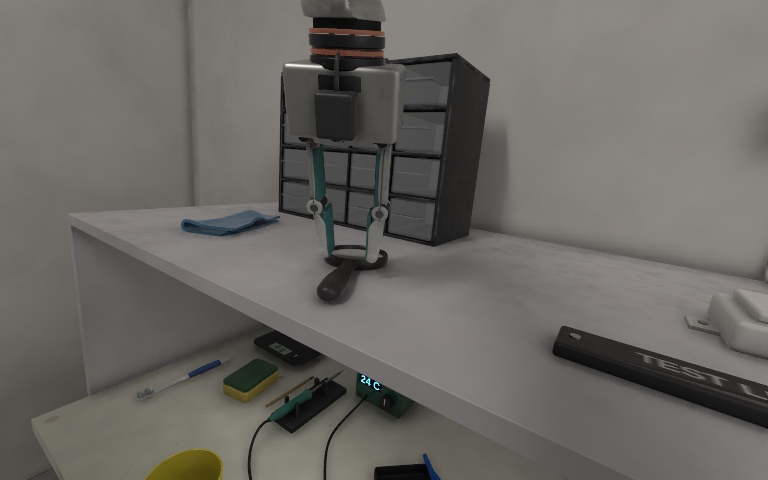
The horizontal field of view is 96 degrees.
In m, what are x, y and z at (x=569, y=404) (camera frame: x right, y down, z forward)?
(0.111, 0.098, 0.205)

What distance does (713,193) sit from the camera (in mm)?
561

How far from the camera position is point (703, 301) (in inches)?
16.43

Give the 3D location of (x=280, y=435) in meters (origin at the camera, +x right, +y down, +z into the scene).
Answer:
(-0.182, 0.343, 0.604)

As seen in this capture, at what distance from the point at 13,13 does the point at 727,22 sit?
1667mm

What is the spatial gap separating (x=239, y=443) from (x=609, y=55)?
36.71 inches

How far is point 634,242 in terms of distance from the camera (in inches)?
24.77

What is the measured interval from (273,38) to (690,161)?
1.120m

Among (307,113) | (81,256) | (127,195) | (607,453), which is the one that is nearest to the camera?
(607,453)

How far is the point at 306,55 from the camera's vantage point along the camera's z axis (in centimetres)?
101.7

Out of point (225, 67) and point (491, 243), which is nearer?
point (491, 243)

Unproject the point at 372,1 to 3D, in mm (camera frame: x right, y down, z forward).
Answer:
(-9, -192, 278)

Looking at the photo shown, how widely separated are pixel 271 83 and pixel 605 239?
1045mm

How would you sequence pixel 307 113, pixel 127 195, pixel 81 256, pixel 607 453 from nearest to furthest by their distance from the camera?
pixel 607 453 → pixel 307 113 → pixel 81 256 → pixel 127 195

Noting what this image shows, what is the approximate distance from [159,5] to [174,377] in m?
1.313

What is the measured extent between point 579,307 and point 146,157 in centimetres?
151.1

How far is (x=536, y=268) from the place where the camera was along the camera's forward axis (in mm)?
501

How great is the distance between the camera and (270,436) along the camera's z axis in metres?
0.600

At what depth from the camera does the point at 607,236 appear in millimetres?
652

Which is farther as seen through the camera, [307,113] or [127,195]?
[127,195]

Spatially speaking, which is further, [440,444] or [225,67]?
[225,67]

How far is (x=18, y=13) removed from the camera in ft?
3.225

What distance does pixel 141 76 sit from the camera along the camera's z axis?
125.0 centimetres
